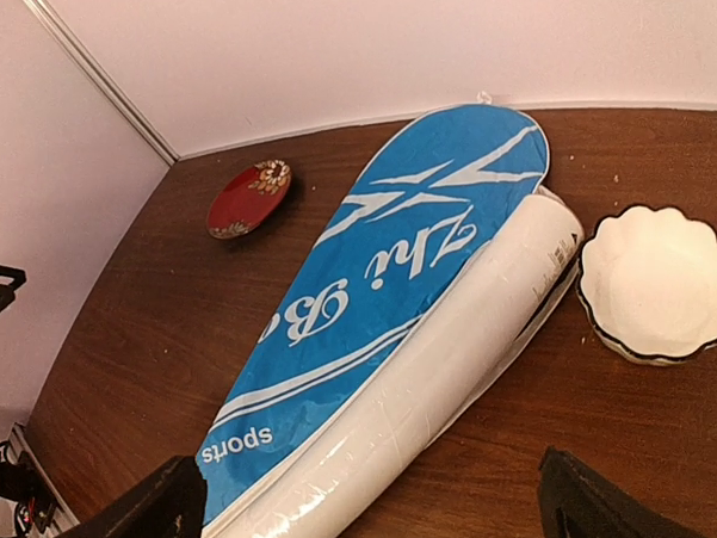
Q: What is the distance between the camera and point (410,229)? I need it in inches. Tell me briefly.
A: Close to 15.7 inches.
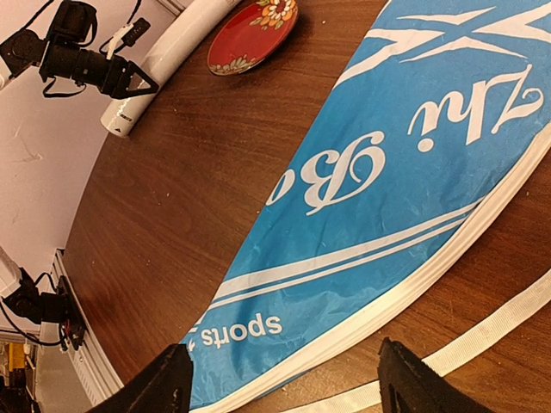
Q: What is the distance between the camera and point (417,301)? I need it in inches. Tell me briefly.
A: Close to 7.3 inches.
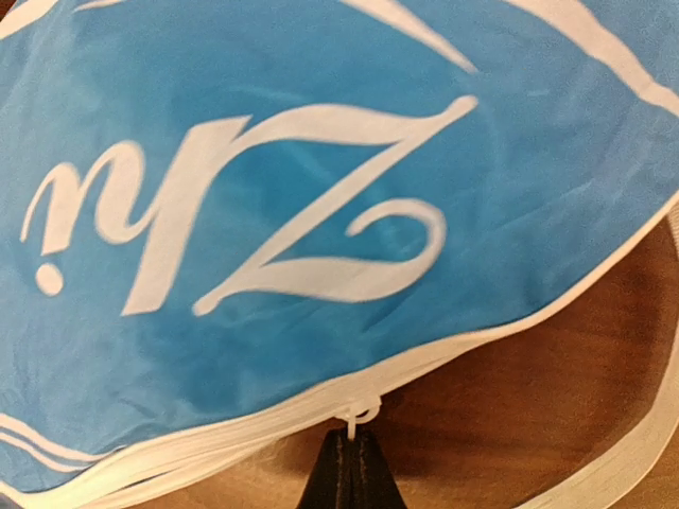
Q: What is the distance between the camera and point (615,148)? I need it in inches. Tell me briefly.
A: Close to 3.6 inches.
